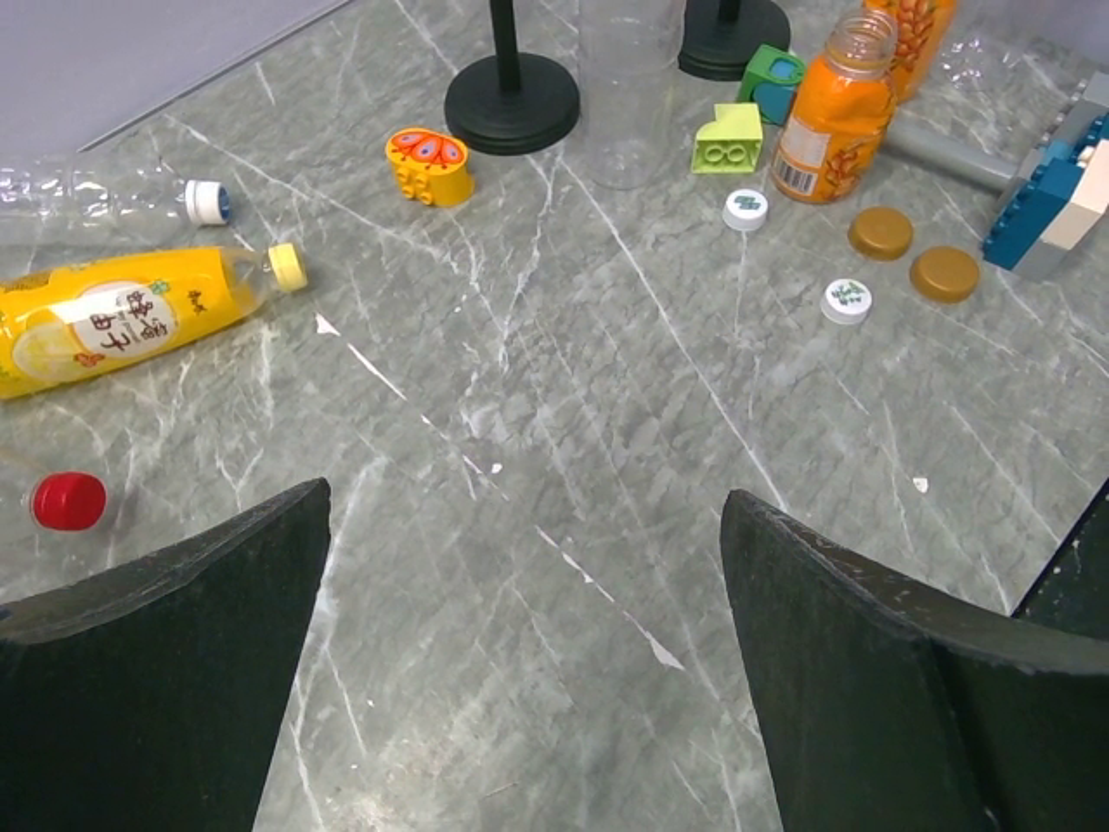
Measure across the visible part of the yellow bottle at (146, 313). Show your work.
True span ≈ 6.1 cm
Endpoints: (132, 256), (157, 353)
Apparent span = √((157 - 132)² + (353 - 256)²) = 100 px
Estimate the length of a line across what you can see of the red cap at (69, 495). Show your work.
True span ≈ 3.2 cm
Endpoints: (69, 472), (69, 531)
Apparent span = 531 - 472 = 59 px
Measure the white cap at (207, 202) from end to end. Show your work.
True span ≈ 3.0 cm
Endpoints: (207, 181), (207, 224)
Apparent span = 224 - 181 = 43 px
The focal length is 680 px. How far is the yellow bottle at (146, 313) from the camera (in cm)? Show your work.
Depth = focal length · true span / apparent span = 680 · 6.1 / 100 = 41.5 cm
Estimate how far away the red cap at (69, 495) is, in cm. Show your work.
Depth = focal length · true span / apparent span = 680 · 3.2 / 59 = 36.9 cm
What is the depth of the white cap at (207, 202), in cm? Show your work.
Depth = focal length · true span / apparent span = 680 · 3.0 / 43 = 47.4 cm
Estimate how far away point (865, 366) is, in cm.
42.2
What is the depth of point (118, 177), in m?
0.466
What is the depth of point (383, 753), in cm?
33.3
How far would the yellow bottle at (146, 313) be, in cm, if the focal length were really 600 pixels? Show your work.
Depth = focal length · true span / apparent span = 600 · 6.1 / 100 = 36.6 cm
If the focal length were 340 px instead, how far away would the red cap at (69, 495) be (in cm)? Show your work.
Depth = focal length · true span / apparent span = 340 · 3.2 / 59 = 18.4 cm
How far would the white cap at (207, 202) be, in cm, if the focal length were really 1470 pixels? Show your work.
Depth = focal length · true span / apparent span = 1470 · 3.0 / 43 = 102.6 cm
